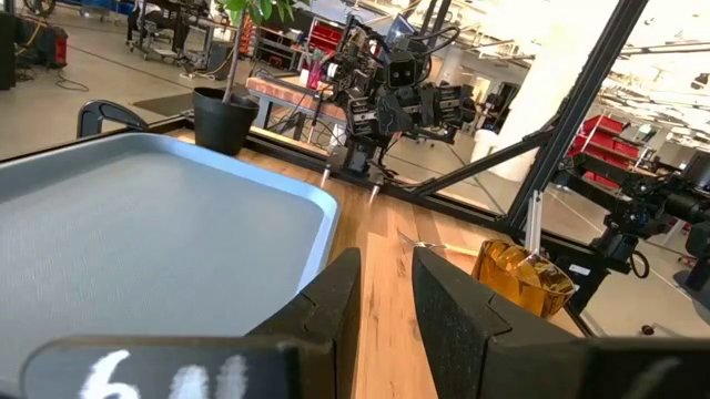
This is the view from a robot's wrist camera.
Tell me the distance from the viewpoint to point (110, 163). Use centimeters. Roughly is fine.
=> 49 cm.
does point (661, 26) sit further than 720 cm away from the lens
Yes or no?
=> no
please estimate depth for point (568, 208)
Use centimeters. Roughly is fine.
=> I'd say 400 cm.
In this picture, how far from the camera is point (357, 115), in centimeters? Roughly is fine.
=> Estimated at 57 cm.
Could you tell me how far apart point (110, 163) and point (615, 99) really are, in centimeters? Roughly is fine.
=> Somewhere around 524 cm.
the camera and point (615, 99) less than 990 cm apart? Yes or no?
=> yes
